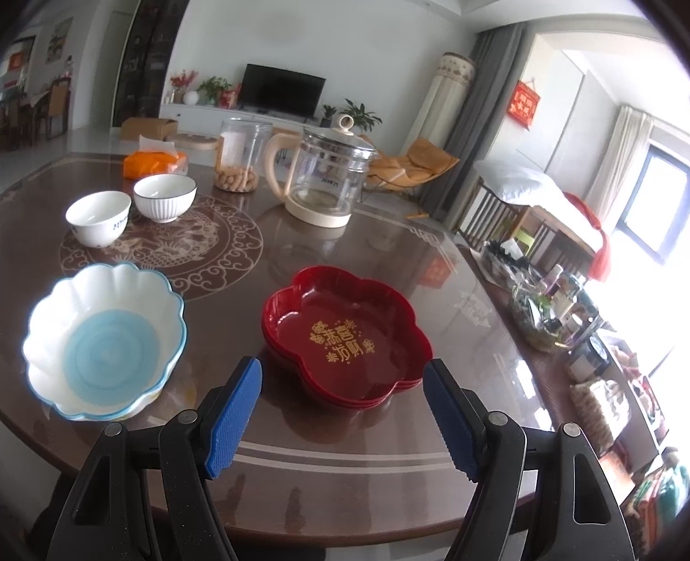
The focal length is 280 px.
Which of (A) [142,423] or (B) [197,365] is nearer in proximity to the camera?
(A) [142,423]

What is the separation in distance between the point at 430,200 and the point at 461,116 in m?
0.942

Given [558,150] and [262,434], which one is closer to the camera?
[262,434]

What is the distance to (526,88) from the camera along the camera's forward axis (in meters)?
1.581

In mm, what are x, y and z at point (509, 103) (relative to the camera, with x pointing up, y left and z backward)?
(1521, -1406, -1703)

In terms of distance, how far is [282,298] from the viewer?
28.1 cm

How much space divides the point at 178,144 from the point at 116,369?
9.014 ft

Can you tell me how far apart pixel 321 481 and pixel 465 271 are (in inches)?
21.98

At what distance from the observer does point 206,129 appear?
2371mm

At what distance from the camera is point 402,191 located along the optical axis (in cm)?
268.4

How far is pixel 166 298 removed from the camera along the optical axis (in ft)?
0.737

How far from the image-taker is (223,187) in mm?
529

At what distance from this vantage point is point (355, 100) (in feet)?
8.066

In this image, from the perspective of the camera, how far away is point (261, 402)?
0.752 ft

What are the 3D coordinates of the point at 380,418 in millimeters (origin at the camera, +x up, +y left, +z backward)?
(-139, -37, -256)

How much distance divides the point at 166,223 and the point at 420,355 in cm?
42.6

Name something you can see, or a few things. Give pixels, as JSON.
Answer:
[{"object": "glass kettle", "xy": [325, 180]}]

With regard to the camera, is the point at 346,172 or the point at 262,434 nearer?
the point at 262,434
